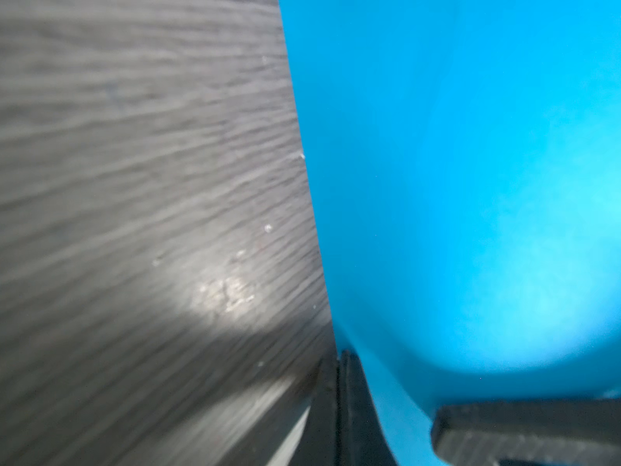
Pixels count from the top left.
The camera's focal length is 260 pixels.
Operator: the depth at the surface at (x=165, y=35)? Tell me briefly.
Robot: 5 centimetres from the camera.
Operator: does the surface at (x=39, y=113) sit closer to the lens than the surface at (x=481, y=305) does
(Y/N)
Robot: Y
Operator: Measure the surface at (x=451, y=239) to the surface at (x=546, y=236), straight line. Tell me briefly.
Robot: Straight line: 2 centimetres.
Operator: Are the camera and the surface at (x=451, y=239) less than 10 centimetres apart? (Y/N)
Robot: Y
